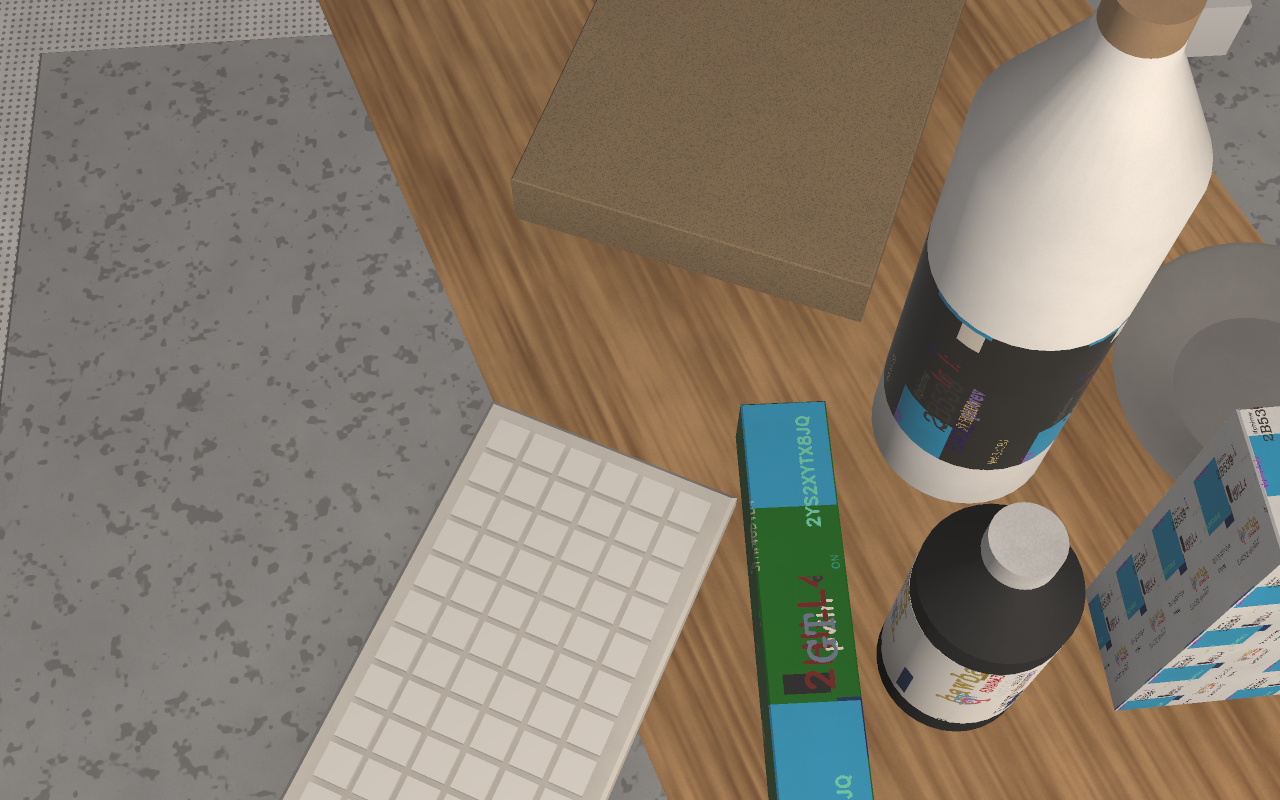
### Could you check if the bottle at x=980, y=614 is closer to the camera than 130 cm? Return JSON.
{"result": true}

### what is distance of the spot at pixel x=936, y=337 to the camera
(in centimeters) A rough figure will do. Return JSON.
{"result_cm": 61}

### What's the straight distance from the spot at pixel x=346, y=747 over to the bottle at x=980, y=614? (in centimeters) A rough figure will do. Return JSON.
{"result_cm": 28}

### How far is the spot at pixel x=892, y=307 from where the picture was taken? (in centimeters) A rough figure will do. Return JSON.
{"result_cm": 77}

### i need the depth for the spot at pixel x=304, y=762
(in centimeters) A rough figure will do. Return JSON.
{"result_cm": 65}

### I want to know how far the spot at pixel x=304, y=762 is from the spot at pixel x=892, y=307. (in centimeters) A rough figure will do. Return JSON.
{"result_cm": 37}

